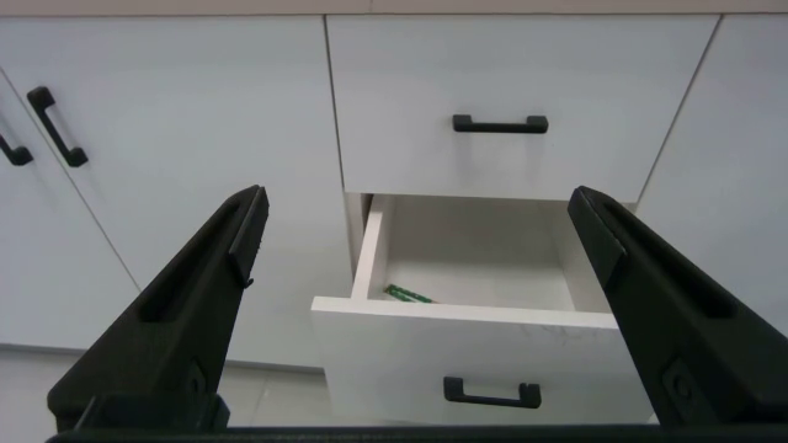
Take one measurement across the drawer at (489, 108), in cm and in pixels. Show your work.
Real size ≈ 37.3 cm
Opposite edges: (336, 108), (676, 108)
Apparent size = 676 - 336 = 340 px
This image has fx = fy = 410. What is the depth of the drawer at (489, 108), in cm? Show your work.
Depth = focal length × real size / apparent size = 410 × 37.3 / 340 = 45.0 cm
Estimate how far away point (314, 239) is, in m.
0.590
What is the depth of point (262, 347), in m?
0.763
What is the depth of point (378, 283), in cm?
55.5
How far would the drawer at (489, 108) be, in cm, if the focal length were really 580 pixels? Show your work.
Depth = focal length × real size / apparent size = 580 × 37.3 / 340 = 63.6 cm
